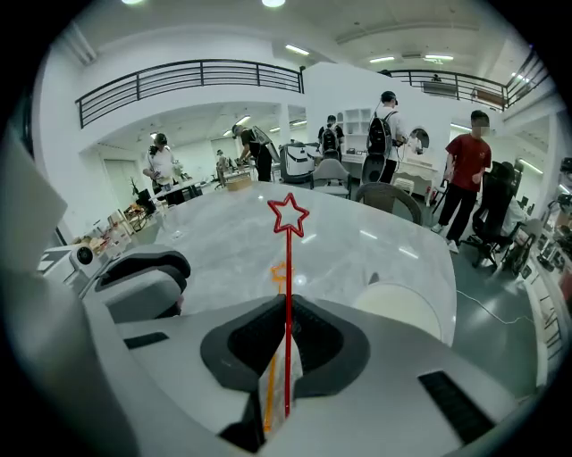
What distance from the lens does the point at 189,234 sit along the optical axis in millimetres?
400

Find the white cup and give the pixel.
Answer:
(399, 308)

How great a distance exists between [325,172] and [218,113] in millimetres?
4122

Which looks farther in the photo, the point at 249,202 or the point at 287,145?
the point at 287,145

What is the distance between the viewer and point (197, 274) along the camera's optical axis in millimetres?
253

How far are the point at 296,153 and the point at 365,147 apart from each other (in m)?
1.751

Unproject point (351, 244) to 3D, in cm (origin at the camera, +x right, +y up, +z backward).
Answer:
(14.5, -3.3, -29.5)

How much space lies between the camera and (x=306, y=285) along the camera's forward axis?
0.221 metres

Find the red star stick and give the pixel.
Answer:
(288, 259)

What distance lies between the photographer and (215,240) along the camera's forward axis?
1.171 feet

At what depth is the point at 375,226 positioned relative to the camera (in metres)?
0.344

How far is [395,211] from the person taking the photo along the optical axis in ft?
6.530

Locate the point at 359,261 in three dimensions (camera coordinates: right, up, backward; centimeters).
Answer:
(14.1, -6.4, -24.8)

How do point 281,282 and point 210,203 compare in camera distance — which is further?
point 210,203

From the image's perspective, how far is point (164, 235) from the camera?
16.08 inches

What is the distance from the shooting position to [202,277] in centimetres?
24.7

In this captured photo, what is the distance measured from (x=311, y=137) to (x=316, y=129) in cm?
33.4

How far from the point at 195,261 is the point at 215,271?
3.15 inches

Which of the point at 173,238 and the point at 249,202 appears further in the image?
the point at 249,202
